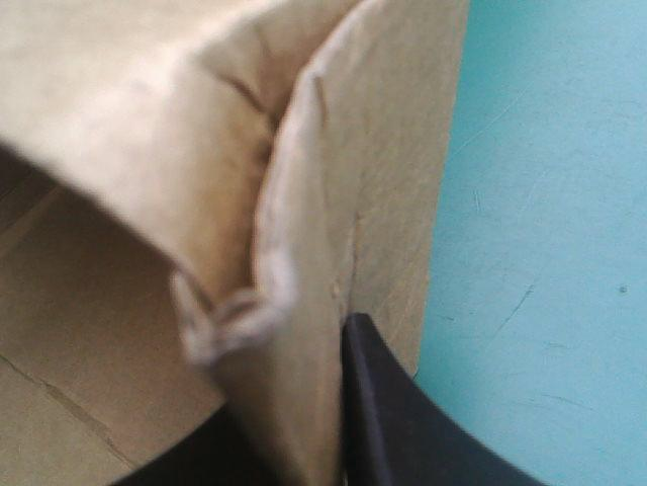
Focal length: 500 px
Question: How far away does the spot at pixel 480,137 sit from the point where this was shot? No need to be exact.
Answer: Roughly 19 centimeters from the viewpoint.

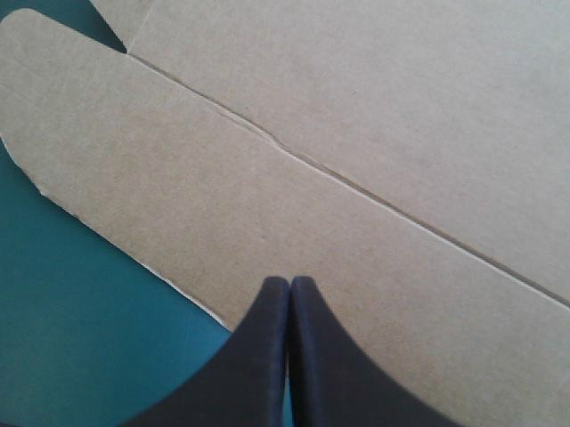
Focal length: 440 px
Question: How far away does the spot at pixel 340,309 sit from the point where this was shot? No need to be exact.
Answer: Roughly 22 centimeters from the viewpoint.

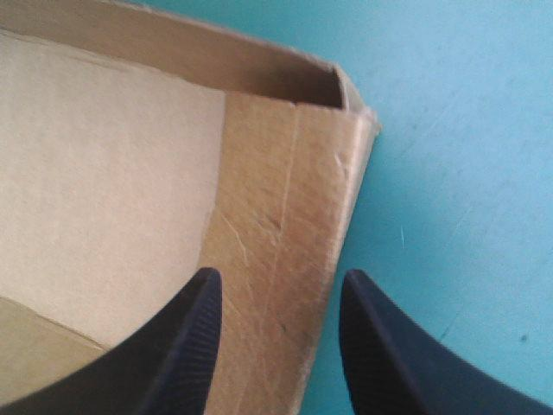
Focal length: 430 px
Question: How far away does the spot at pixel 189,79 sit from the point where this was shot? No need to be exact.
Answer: Roughly 23 centimeters from the viewpoint.

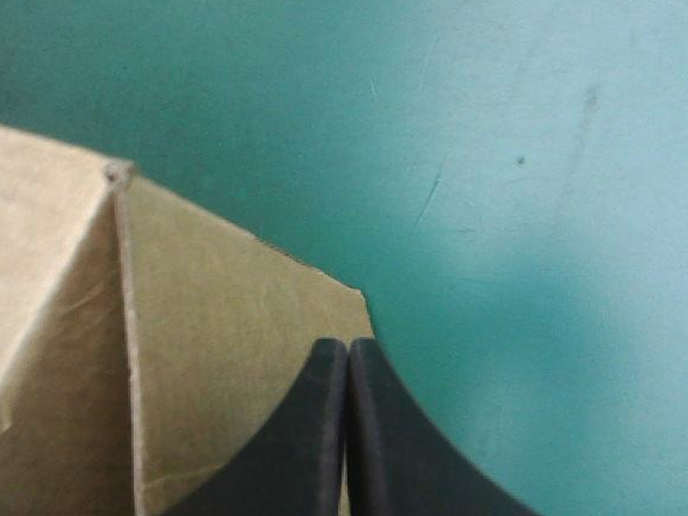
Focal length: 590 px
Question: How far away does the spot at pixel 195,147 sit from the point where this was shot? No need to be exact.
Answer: Roughly 30 centimeters from the viewpoint.

